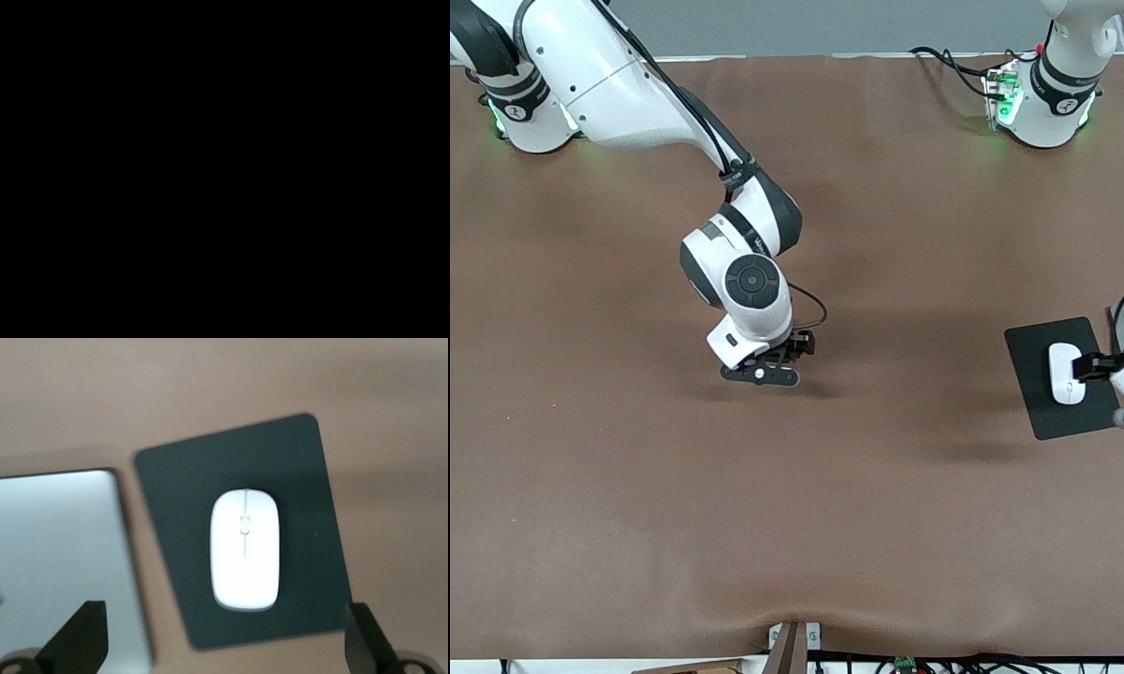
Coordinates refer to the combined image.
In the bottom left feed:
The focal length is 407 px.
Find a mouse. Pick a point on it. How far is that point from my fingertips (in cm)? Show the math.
Where the fingertips would meet: pixel (226, 623), depth ≈ 16.4 cm
Mouse: pixel (245, 563), depth ≈ 34.6 cm
Ahead = object depth - fingertip depth = 34.6 - 16.4 = 18.2 cm
Right of the fingertips ≈ 0.5 cm
Down from the fingertips ≈ 1.7 cm
Straight-line distance = √(ahead² + right² + down²) = √(18.2² + 0.5² + 1.7²) = 18.3 cm
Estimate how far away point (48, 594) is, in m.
0.381
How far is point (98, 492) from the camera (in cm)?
35.1
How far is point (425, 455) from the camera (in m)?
0.336
